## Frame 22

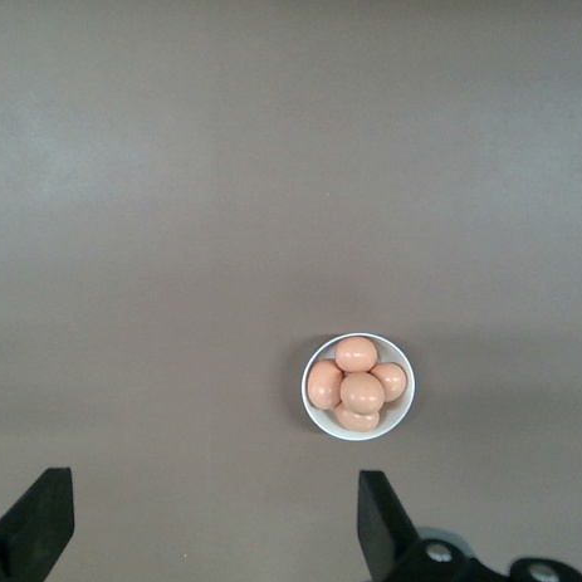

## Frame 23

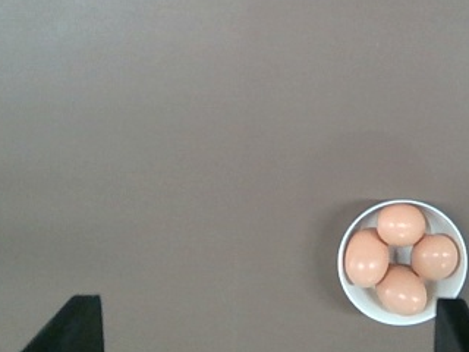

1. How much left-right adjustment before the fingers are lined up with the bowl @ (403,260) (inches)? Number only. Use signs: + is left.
-4.0
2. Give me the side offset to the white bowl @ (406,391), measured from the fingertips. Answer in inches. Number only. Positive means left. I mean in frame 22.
-7.0
